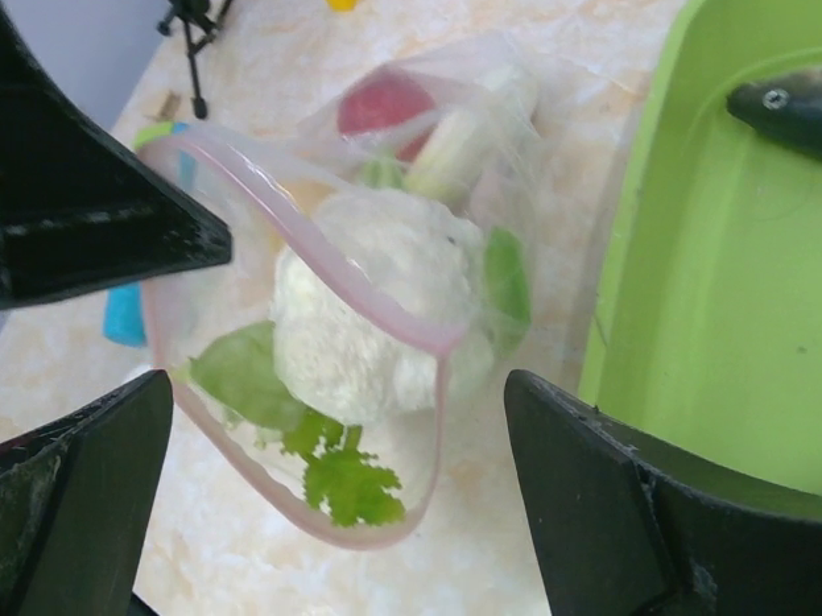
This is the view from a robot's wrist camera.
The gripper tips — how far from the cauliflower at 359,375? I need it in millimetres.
75 millimetres

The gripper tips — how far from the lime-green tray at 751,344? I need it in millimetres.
253 millimetres

